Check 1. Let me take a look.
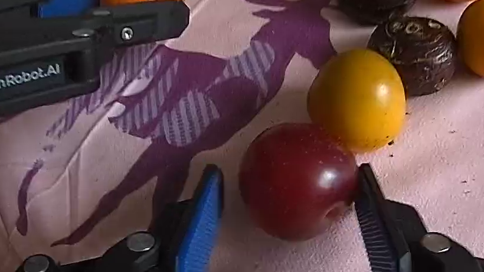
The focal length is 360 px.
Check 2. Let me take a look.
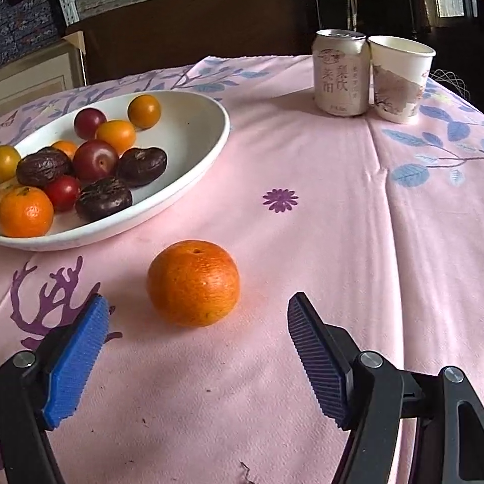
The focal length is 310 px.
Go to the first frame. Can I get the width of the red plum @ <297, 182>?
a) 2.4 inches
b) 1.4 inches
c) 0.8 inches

b)

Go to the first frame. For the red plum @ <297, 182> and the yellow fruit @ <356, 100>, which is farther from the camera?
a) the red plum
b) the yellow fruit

b)

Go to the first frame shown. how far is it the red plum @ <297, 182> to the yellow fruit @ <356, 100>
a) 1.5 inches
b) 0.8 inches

a)

